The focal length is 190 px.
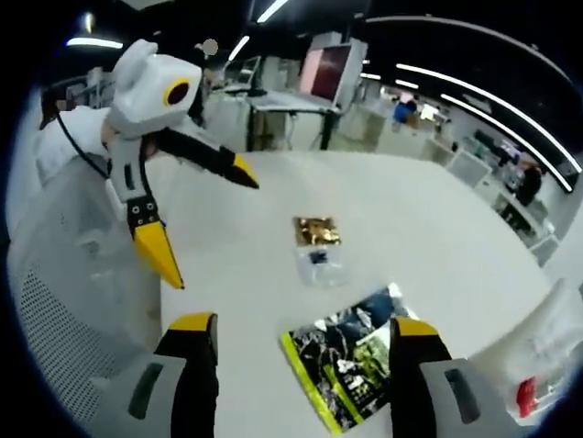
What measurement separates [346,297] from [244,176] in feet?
0.61

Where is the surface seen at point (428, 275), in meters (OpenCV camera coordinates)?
(0.214, 0.088, 0.238)

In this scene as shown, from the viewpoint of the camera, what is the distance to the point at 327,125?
72.7cm

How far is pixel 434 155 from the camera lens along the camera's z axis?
76.61 inches

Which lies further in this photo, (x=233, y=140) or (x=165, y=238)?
(x=233, y=140)

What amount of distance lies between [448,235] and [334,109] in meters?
0.49

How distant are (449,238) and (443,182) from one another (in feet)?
1.42

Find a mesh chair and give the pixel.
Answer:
(62, 302)

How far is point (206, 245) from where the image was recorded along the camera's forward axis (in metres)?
0.24

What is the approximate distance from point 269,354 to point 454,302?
10.87 inches

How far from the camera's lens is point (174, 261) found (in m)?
0.11

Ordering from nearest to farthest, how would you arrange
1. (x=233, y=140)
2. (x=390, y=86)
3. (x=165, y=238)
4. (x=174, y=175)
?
(x=165, y=238) → (x=174, y=175) → (x=233, y=140) → (x=390, y=86)

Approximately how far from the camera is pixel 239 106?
1.38m

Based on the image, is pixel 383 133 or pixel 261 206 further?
pixel 383 133

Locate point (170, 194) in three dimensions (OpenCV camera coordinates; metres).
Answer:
(-0.243, -0.051, 0.329)

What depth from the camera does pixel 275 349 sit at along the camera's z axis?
155 mm

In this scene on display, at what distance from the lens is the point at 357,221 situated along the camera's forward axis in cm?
32.2

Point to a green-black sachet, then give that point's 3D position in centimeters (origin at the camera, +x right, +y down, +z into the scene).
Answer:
[351, 365], at (5.6, 14.2, 14.0)

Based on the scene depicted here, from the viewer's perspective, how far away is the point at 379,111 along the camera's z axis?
245.1cm
